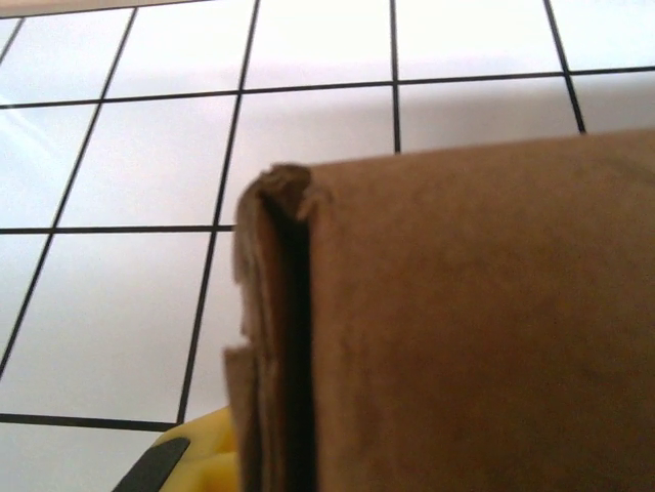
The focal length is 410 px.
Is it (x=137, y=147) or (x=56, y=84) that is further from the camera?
(x=56, y=84)

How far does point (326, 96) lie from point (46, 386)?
8.63 inches

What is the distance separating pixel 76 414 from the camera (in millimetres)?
188

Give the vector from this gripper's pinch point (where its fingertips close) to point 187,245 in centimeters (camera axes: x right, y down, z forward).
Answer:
(-7.6, -3.6, 12.5)

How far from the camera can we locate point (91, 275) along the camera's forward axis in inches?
8.61

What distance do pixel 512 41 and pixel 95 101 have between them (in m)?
0.279

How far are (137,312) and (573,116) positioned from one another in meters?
0.258

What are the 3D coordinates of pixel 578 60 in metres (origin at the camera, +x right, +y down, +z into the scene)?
(0.151, -0.112, 0.239)

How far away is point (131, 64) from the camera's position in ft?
0.948

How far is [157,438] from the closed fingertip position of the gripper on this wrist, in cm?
12.5

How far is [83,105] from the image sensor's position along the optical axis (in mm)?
277

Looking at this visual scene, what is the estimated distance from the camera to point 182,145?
0.250m

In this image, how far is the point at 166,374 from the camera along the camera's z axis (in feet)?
0.625

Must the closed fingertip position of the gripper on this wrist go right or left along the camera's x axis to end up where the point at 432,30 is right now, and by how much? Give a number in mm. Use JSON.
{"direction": "right", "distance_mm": 69}

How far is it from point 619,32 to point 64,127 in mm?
359

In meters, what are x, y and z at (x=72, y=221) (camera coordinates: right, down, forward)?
(-0.149, -0.016, 0.236)

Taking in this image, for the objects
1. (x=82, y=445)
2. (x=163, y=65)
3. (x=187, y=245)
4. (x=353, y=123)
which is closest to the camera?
(x=82, y=445)

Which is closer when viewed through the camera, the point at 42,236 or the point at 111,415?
the point at 111,415

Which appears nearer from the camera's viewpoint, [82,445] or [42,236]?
[82,445]

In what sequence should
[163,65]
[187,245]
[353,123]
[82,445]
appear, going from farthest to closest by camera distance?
[163,65], [353,123], [187,245], [82,445]

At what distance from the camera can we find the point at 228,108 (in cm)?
25.8

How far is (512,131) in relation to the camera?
22.4 centimetres

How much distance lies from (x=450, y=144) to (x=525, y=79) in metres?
0.066

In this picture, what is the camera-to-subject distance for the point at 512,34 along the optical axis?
0.255m

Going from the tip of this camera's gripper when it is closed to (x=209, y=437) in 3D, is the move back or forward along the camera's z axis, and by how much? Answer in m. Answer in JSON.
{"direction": "back", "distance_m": 0.028}

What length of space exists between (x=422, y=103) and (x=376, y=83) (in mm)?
33

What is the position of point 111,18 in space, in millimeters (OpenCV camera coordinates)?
(-168, -180, 314)
